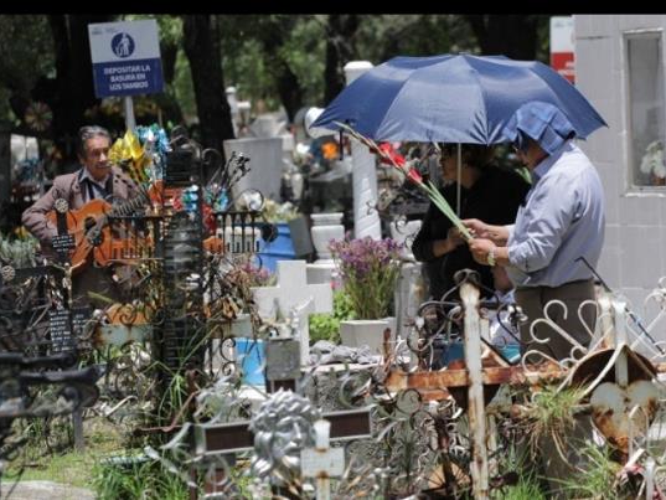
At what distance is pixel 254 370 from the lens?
1453 centimetres

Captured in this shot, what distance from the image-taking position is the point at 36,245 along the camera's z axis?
20096mm

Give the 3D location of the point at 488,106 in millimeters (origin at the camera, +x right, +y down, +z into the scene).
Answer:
(818, -759, 14981)

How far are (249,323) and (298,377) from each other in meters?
3.20

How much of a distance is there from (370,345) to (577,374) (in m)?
7.10

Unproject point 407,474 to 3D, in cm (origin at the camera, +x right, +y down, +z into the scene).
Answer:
(29, 87, 1105)

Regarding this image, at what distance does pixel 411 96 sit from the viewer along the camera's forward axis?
1540 centimetres

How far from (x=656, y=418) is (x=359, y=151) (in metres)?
11.9

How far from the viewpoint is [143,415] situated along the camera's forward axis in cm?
1188

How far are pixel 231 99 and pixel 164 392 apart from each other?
155ft

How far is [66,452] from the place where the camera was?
13240 millimetres

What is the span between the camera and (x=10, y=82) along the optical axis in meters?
49.8

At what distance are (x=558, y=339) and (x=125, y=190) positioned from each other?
6070mm

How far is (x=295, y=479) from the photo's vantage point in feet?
30.0

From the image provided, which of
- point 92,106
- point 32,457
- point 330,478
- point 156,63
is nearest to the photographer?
point 330,478

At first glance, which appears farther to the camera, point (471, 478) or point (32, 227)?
point (32, 227)

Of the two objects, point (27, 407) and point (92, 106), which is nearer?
point (27, 407)

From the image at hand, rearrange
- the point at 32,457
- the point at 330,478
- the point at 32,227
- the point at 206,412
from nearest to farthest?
the point at 330,478 < the point at 206,412 < the point at 32,457 < the point at 32,227

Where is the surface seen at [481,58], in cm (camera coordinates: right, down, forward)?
(83, -107, 1584)

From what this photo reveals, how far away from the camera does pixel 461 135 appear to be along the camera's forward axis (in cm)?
1447

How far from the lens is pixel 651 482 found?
1024 cm

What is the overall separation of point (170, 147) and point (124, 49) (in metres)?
12.4

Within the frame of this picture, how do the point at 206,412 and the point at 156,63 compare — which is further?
the point at 156,63
